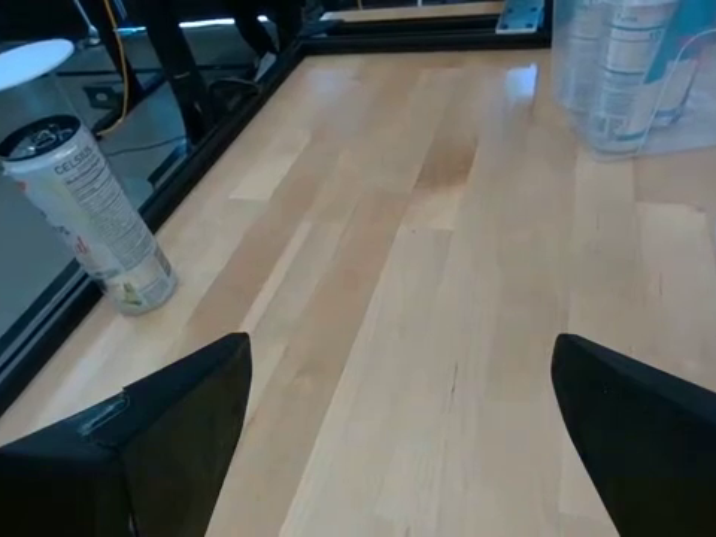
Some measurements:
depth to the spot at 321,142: 549 millimetres
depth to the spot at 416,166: 488 millimetres
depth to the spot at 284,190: 494 millimetres
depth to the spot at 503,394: 303 millimetres
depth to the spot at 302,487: 281 millimetres
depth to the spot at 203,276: 421 millimetres
